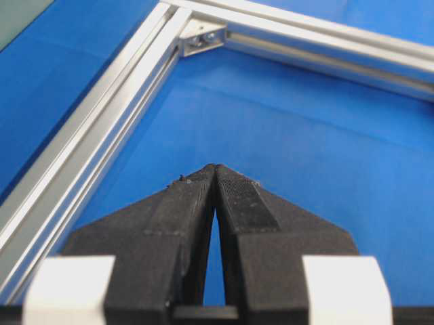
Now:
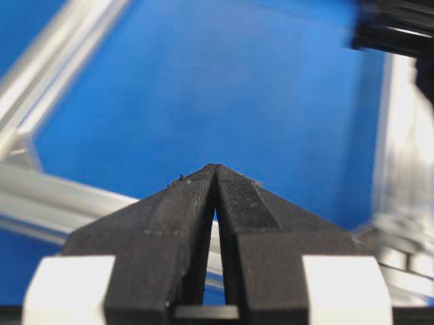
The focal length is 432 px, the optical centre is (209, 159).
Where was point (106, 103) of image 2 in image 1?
hidden
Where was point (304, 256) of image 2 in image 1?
on the gripper
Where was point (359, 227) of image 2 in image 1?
out of view
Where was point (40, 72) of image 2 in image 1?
[17, 241]
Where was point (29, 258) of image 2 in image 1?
out of view
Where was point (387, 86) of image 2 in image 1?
out of view
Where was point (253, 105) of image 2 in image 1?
hidden
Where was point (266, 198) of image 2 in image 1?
on the gripper
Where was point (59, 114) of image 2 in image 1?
hidden
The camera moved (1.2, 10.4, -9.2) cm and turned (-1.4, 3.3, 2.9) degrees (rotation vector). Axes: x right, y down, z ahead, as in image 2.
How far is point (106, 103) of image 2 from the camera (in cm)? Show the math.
Same point in image 1: hidden, so can't triangulate
Depth ≈ 32.1 cm
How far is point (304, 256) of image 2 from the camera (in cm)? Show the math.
Same point in image 1: it moves with the camera, so can't triangulate
Depth ≈ 6.9 cm
